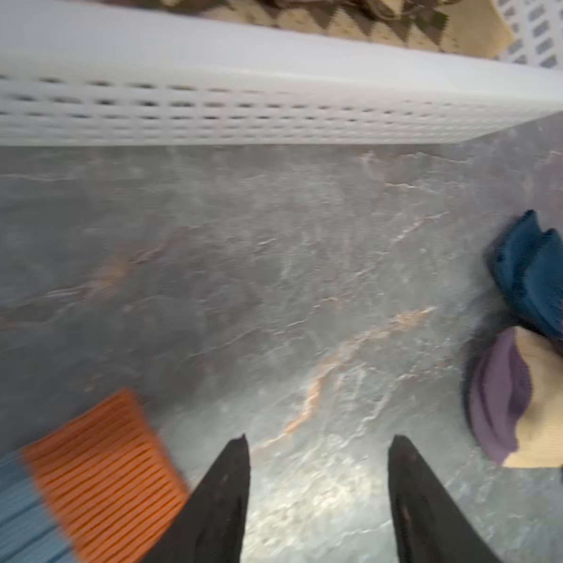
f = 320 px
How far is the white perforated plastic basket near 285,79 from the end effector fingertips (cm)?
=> 9.6cm
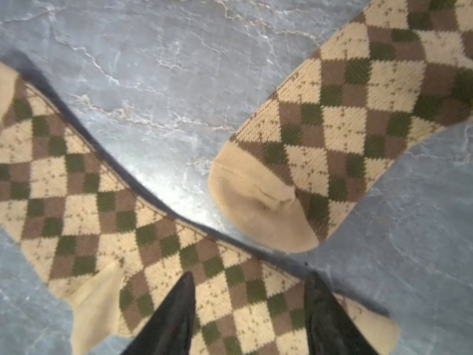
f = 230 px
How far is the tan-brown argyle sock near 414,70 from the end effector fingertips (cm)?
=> 13.1cm
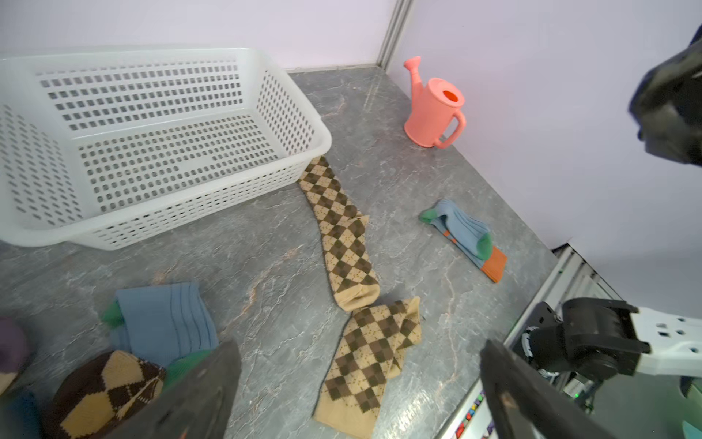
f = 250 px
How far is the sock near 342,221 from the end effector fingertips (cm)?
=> 33.1cm
